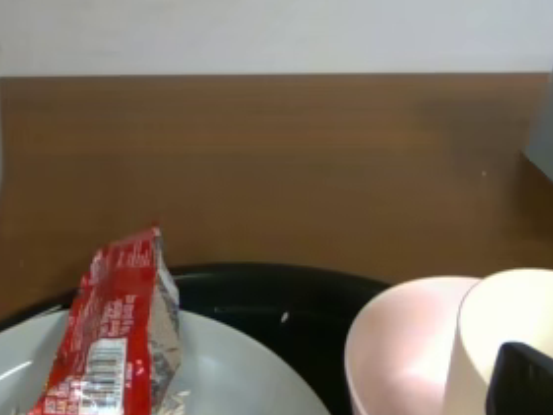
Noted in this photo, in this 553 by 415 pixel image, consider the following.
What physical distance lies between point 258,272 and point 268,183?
0.123m

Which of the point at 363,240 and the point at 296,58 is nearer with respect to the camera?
the point at 363,240

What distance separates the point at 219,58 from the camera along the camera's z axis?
1.998 ft

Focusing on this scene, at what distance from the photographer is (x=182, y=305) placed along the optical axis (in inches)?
13.53

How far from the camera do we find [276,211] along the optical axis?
0.436 meters

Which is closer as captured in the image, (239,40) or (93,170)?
(93,170)

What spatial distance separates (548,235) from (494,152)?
0.109 meters

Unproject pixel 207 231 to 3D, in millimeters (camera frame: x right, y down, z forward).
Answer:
(-45, 15, 410)

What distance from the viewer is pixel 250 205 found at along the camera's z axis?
1.443 feet

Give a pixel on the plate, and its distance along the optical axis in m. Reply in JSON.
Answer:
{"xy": [282, 388], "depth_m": 0.292}

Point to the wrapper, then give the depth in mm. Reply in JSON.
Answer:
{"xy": [111, 341], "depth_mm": 268}

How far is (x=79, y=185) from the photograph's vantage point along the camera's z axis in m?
0.438

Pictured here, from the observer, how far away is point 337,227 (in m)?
0.428

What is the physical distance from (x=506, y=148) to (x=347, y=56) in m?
0.177

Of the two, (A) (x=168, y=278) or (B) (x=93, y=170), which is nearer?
(A) (x=168, y=278)

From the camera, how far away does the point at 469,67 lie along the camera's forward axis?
0.663m

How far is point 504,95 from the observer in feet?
2.061

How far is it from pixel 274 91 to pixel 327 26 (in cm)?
8.4

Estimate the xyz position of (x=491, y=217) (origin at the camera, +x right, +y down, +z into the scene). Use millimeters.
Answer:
(141, 5, 454)
